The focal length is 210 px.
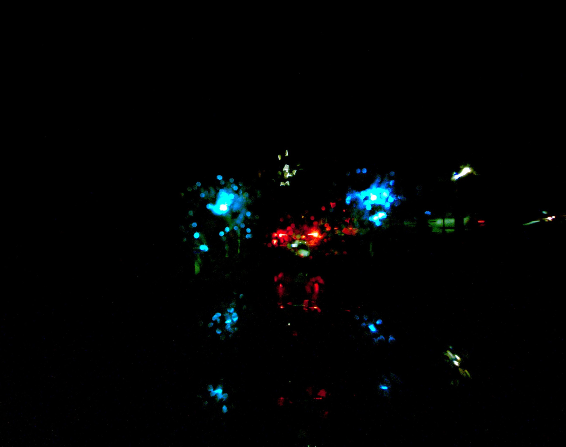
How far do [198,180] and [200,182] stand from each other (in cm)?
34

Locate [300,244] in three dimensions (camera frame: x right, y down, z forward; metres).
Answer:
(0.55, 0.87, 8.36)

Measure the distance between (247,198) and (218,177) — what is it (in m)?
12.4

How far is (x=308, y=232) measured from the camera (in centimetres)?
842

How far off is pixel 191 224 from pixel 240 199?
7.81 meters

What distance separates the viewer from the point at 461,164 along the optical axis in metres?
15.1

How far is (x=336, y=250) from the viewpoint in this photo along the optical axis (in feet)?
40.6

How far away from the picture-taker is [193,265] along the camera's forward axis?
7540 mm

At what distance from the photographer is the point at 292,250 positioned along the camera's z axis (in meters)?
8.41

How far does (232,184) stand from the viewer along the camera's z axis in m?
31.6

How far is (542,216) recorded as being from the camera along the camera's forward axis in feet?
104

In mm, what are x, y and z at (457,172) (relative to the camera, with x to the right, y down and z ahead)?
(12356, -3565, 15376)

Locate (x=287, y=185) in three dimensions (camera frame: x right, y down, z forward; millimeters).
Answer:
(29, -5255, 30695)

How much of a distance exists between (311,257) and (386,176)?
173 inches

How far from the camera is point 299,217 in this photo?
30689 millimetres

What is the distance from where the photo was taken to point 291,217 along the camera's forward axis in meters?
30.8
